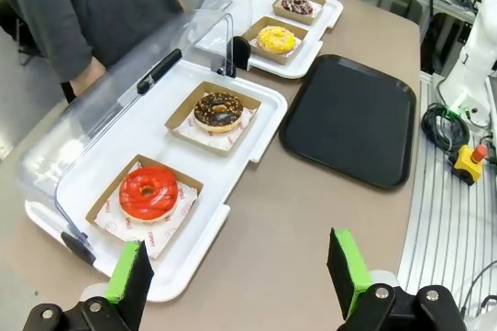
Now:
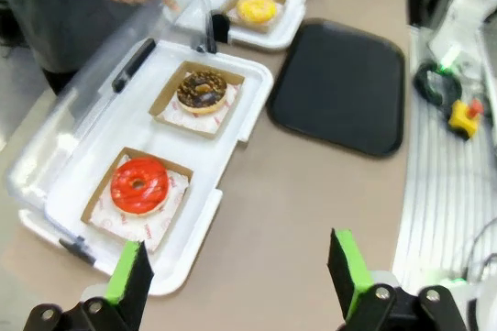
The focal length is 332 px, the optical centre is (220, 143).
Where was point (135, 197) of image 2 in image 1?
[143, 203]
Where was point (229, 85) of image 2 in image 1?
[245, 109]
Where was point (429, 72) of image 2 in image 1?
[438, 118]
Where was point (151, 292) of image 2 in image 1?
[150, 297]
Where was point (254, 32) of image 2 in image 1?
[272, 62]
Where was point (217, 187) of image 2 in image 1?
[225, 203]
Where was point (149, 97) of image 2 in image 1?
[166, 111]
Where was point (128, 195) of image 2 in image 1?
[137, 200]
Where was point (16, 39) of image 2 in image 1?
[35, 48]
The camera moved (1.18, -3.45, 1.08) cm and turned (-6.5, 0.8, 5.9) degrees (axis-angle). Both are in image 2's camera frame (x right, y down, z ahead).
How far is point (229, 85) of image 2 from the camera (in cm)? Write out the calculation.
Same point in image 1: (245, 109)
Lens distortion: small
Without the rotation = (245, 109) rotated by (6.5, -0.8, -5.9) degrees = (235, 68)
Parallax in y = 68 - 85 = -17 px
Pixels from centre = 68 - 143 = -75 px
Depth = (focal length × move down - pixels from centre × move ahead) / parallax = (332 × (-3.45) - (-75) × 1.08) / (-17) = (-1145.4 - (-81)) / (-17) = -1064.4 / (-17) = 62.6 cm
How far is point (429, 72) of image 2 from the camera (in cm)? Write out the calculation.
Same point in image 1: (438, 118)
Lens distortion: too large to triangulate
Estimated depth ≈ 83.5 cm
